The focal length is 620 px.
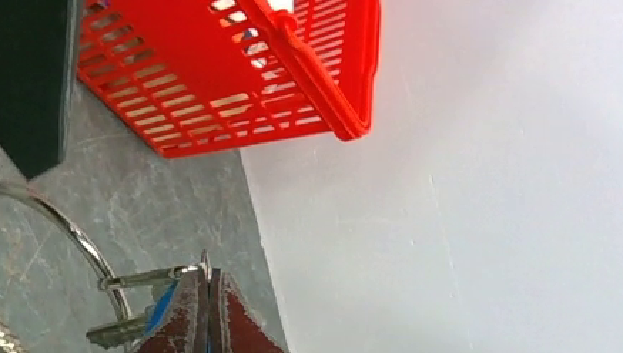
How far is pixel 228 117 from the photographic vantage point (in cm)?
59.8

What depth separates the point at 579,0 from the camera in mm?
694

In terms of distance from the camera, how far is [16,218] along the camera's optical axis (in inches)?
19.44

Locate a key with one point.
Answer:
(164, 303)

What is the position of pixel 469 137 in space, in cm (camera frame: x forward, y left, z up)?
(74.0, -17.6, 4.3)

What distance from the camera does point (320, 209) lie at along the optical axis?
2.675 feet

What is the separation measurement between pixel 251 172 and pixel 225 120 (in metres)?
0.257

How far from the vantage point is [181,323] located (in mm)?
103

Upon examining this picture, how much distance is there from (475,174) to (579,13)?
19.5cm

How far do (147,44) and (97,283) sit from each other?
0.227 meters

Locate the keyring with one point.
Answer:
[44, 211]

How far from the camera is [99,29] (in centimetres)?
53.0

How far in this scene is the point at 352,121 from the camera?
1.845 feet

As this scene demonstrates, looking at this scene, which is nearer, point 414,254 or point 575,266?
point 575,266

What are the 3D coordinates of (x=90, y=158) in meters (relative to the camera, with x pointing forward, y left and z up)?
(0.590, 0.221, 0.018)

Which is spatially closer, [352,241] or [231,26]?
[231,26]

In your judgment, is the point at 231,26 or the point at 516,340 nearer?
the point at 231,26

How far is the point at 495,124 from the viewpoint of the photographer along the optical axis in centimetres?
73.0

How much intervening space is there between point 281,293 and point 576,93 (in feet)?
1.400
